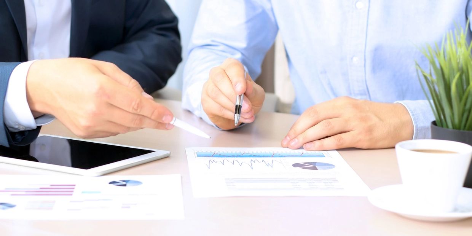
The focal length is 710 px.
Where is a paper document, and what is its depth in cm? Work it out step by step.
Location: (271, 173)
Endpoints: (190, 168), (361, 180)
Span in the image = √((361 - 190)² + (180 - 168)²) = 171 px
True span ≈ 21.1 cm
Distance = focal length · true span / span in the image = 710 · 21.1 / 171 = 87.6 cm
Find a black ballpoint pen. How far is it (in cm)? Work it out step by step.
Location: (239, 105)
Endpoints: (235, 125), (245, 70)
Span in the image = √((245 - 235)² + (125 - 70)²) = 56 px
True span ≈ 8.0 cm
Distance = focal length · true span / span in the image = 710 · 8.0 / 56 = 101.4 cm
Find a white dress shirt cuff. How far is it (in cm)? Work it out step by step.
Location: (20, 103)
Endpoints: (16, 66), (24, 129)
Span in the image = √((24 - 16)² + (129 - 66)²) = 64 px
True span ≈ 8.4 cm
Distance = focal length · true span / span in the image = 710 · 8.4 / 64 = 93.2 cm
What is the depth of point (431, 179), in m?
0.725
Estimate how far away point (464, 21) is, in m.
1.210
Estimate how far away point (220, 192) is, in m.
0.805
